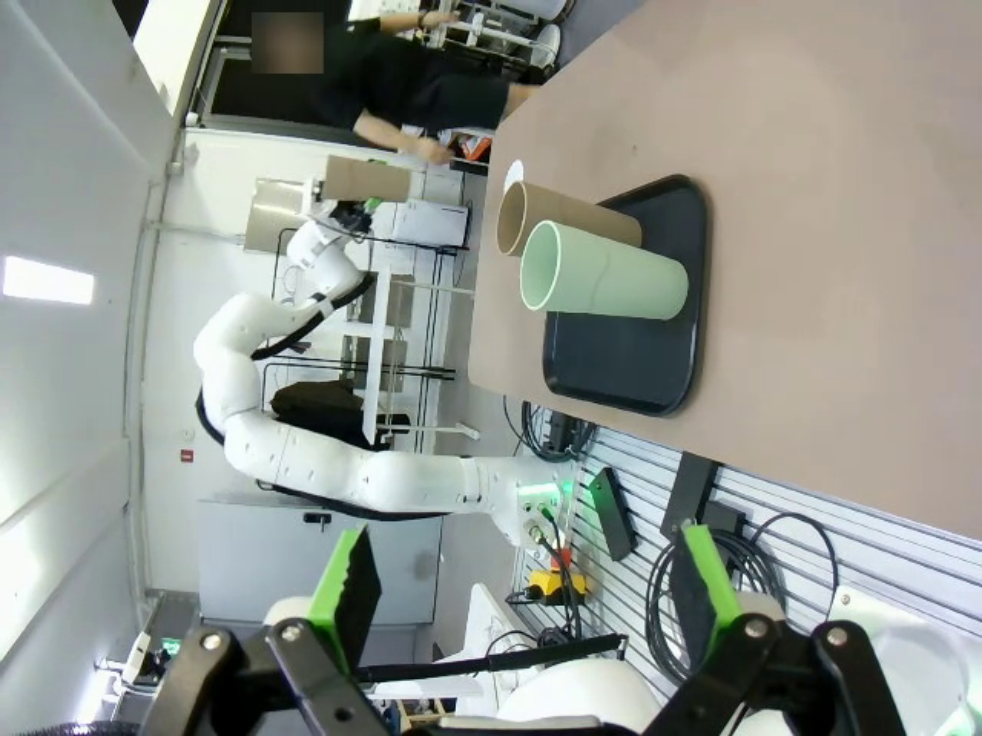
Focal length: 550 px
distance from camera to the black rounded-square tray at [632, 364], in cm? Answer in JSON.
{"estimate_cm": 62.9}
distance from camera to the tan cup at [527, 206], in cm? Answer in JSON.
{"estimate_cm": 55.6}
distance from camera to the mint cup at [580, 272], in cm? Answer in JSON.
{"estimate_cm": 48.4}
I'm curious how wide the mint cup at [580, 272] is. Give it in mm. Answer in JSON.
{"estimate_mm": 73}
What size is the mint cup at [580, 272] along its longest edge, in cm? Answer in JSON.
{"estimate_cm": 17.2}
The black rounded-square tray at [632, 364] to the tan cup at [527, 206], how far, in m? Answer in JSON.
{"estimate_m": 0.220}
